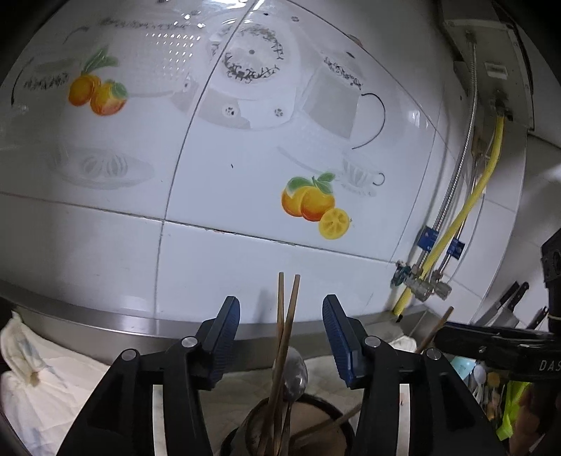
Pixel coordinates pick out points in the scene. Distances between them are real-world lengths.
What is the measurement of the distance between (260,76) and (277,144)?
0.213ft

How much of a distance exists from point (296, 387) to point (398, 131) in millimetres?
321

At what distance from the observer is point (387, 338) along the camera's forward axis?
16.70 inches

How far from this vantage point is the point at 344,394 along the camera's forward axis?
0.958 ft

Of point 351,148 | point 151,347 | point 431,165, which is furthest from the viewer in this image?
point 431,165

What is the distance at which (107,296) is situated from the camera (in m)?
0.160

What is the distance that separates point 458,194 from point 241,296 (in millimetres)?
510

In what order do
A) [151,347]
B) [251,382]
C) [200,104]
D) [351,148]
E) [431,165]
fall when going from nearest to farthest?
[200,104], [151,347], [351,148], [251,382], [431,165]

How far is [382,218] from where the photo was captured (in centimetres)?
27.6

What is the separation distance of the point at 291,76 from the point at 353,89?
7.6 cm

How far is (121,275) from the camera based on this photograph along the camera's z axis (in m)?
0.161

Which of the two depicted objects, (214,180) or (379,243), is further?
(379,243)

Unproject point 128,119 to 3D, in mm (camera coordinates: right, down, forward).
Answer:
(-117, -96, 114)

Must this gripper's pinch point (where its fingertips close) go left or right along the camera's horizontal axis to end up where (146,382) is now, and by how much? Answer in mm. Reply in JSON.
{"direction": "left", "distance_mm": 52}

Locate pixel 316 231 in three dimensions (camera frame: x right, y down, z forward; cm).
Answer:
(3.9, -1.4, 23.5)

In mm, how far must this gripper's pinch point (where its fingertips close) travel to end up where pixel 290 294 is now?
130

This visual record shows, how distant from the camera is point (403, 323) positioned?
439mm

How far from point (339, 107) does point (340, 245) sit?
16.1cm

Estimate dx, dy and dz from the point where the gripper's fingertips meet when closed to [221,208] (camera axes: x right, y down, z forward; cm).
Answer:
(-5.1, -6.6, 5.0)

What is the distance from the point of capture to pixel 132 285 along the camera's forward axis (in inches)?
6.67

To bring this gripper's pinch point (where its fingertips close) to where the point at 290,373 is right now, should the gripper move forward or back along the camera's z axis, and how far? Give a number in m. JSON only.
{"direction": "forward", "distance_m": 0.044}

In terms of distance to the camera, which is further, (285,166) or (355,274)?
(355,274)

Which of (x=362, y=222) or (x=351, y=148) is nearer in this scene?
(x=351, y=148)

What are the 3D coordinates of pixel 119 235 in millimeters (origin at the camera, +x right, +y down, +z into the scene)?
(-138, -8, 148)

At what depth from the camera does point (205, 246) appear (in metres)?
0.189

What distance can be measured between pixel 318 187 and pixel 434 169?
0.843ft

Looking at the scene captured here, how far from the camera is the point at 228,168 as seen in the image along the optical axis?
6.64 inches
